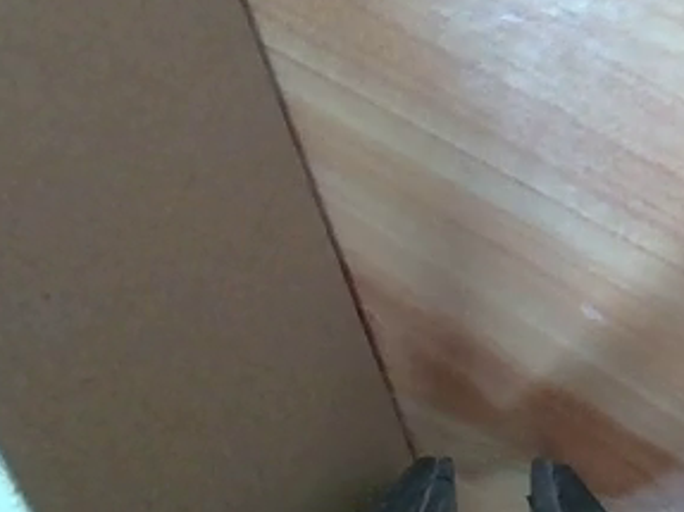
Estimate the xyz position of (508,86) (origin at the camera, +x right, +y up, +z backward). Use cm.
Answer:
(2.1, 2.0, -12.5)

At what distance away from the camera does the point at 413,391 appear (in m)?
0.151

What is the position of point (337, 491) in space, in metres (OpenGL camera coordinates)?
(0.000, -0.032, -0.136)

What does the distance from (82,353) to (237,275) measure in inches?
0.98

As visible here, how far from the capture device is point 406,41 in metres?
0.130

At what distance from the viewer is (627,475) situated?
0.455ft

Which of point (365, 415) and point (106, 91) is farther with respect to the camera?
point (365, 415)

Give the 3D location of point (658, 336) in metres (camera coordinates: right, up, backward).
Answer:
(0.041, -0.010, -0.128)

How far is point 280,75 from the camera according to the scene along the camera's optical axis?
141 millimetres

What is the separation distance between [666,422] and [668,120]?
4.2cm

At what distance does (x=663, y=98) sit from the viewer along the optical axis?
11.7 centimetres

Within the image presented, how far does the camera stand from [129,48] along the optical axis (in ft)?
0.387

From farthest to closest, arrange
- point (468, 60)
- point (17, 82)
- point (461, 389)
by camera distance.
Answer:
point (461, 389)
point (468, 60)
point (17, 82)

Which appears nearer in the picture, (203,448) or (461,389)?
(203,448)

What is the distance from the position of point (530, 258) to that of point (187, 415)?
0.048m

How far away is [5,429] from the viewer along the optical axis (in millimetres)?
99

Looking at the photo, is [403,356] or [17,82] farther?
[403,356]

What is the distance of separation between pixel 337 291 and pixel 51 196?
0.158 ft

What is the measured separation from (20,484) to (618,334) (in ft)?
0.243

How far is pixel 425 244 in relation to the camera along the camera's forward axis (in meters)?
0.140

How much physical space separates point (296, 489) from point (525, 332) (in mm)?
37

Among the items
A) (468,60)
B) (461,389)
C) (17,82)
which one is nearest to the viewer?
(17,82)

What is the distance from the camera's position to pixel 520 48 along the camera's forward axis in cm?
12.3
